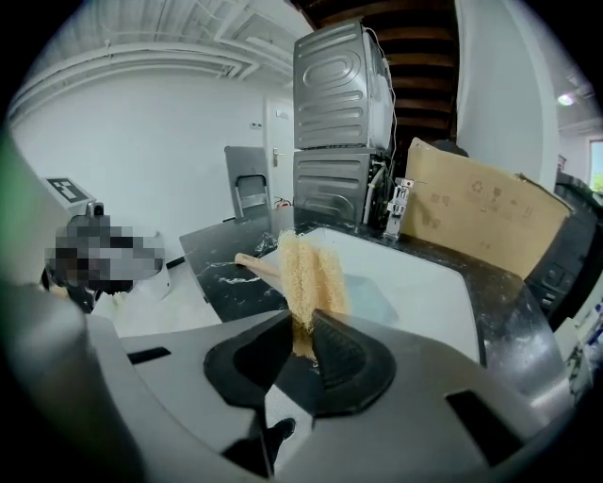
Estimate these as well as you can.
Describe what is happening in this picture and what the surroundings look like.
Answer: A gripper with black fingertips holds a tan, rough-textured loofah-like scrubber over a dark marbled table with a white board or tray on it. Behind the table are a cardboard box, two stacked grey appliances, a folding chair and a white wall with a door. Pipes run along the ceiling, and part of the left side is pixelated.
How long would a straight line from the point at (203,130) to the scrubber at (306,269) be (mm)?
Answer: 2313 mm.
Tell me: the point at (315,205) or the point at (289,158), which is nearer the camera?
Answer: The point at (315,205).
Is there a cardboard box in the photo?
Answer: Yes, there is a cardboard box on the right side.
What is the depth value of the scrubber at (306,269) (mm)?
Answer: 108 mm.
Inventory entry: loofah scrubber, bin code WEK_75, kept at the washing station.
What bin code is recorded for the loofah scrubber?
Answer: WEK_75
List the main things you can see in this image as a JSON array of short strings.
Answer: ["gripper", "tan loofah-like scrubber", "dark marbled table", "white board or tray", "cardboard box", "stacked grey appliances", "folding chair", "door", "white wall", "ceiling pipes"]
